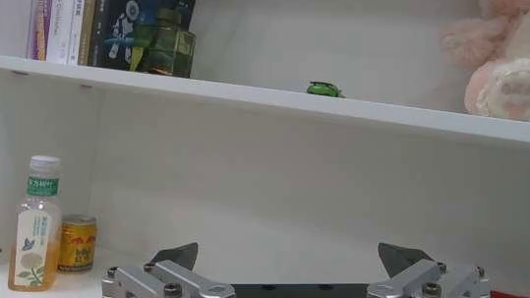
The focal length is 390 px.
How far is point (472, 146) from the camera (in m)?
0.583
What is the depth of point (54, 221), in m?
0.584
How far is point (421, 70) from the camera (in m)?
0.601
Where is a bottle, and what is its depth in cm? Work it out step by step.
Location: (36, 237)
Opposite edges: (30, 291), (47, 157)
Apparent size = √((47 - 30)² + (291 - 157)²) = 135 px
Real size ≈ 20.4 cm
Depth = focal length × real size / apparent size = 390 × 20.4 / 135 = 58.9 cm
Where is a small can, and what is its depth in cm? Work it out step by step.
Location: (79, 244)
Opposite edges: (76, 271), (80, 216)
Apparent size = √((80 - 76)² + (271 - 216)²) = 55 px
Real size ≈ 9.3 cm
Depth = focal length × real size / apparent size = 390 × 9.3 / 55 = 65.9 cm
